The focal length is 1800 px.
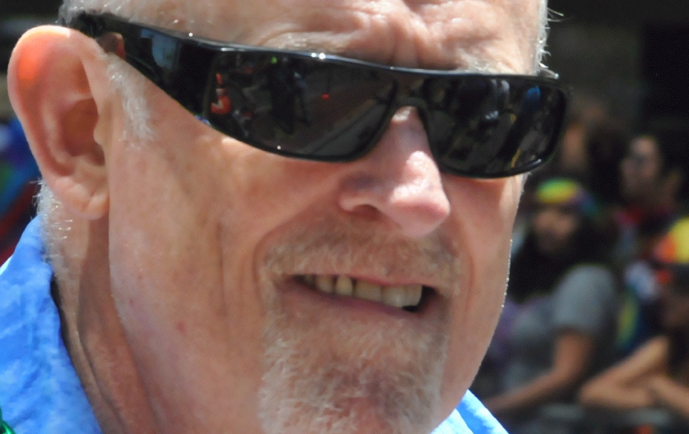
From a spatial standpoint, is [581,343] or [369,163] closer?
[369,163]

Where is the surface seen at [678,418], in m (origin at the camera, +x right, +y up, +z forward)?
(0.99, -0.60, 5.38)

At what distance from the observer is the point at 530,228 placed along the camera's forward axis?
591 cm

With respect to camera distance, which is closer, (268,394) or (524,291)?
(268,394)

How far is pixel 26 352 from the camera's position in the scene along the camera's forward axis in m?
1.67

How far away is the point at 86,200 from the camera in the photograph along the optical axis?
167 centimetres

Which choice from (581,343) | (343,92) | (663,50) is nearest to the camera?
(343,92)

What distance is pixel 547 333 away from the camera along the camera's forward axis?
18.5 feet

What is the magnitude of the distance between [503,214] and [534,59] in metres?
0.16

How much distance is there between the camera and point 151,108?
5.25 feet

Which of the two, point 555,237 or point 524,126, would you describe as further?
point 555,237

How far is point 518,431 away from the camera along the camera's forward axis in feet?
18.0

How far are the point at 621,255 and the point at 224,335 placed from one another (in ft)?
15.0

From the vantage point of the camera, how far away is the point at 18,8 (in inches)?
429

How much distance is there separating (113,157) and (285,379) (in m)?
0.26

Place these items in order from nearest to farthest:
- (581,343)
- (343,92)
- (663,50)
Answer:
(343,92)
(581,343)
(663,50)

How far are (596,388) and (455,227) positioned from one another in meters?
4.00

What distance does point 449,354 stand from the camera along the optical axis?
164 centimetres

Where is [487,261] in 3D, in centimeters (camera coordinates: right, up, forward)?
(13, -4, 166)

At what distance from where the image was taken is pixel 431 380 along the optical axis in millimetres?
1614

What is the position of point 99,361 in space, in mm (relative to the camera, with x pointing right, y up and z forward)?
(-233, -137, 1700)

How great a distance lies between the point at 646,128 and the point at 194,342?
22.7 feet

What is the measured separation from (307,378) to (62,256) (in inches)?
13.1
